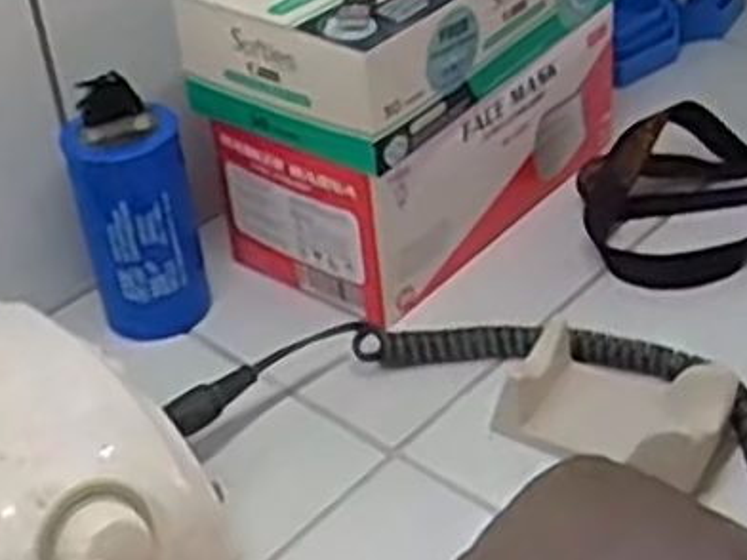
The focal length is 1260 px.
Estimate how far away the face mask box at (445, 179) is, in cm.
64.4
